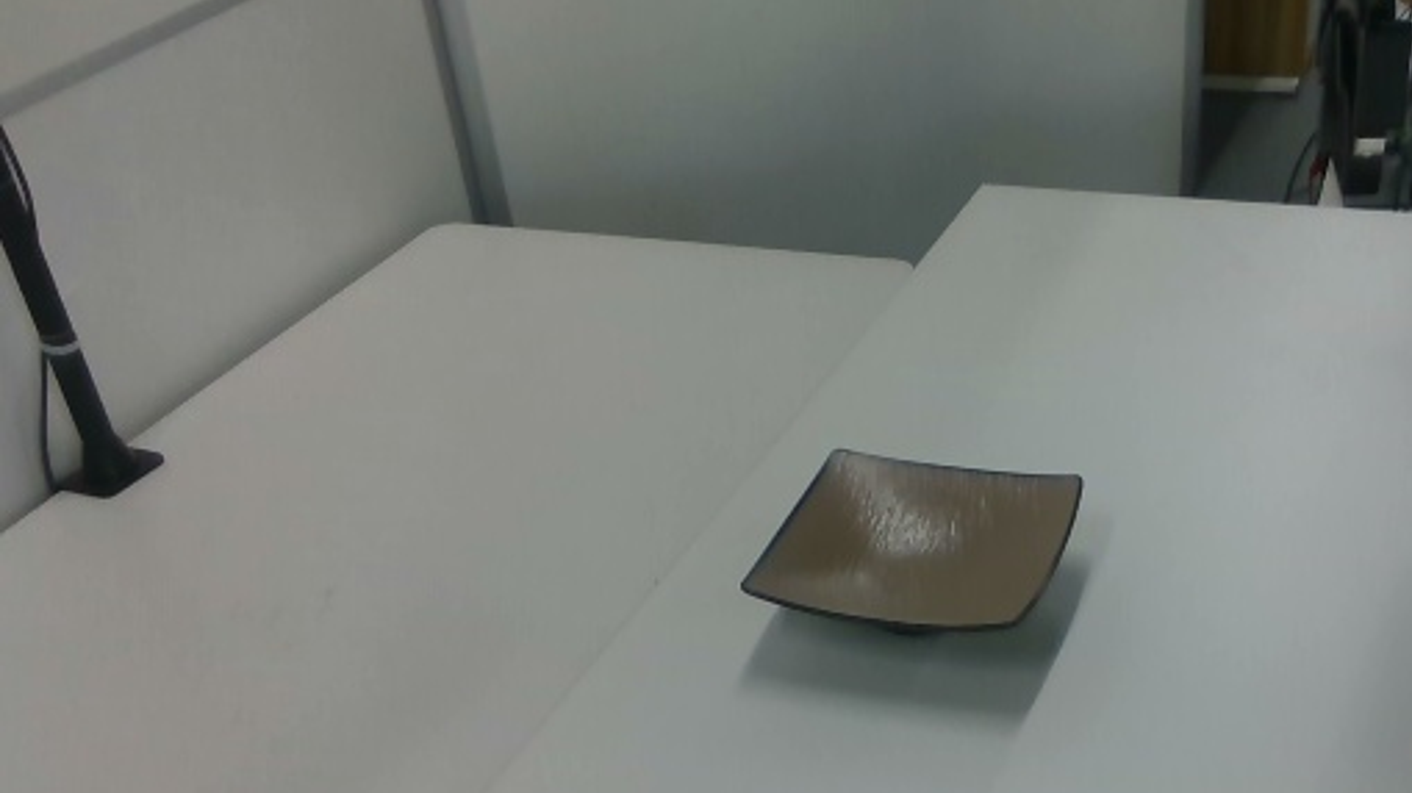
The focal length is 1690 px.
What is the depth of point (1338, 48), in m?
1.002
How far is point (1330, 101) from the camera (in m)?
1.083
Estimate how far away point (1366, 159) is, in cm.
100.3
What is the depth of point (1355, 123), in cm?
97.9
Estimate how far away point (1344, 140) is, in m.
1.097
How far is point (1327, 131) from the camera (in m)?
1.094
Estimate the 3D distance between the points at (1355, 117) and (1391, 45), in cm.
4.8
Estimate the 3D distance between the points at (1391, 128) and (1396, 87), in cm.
2.3
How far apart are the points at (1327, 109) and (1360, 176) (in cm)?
10.0
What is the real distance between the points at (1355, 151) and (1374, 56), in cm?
6.4
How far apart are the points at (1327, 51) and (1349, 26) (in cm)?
4.8
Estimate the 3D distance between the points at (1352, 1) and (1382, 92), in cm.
5.7
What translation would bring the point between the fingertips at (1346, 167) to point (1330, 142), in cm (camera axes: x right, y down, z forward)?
-0.1, -2.6, 3.5
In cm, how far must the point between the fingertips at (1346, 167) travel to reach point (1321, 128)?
4.6
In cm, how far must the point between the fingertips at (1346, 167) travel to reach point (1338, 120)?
4.6
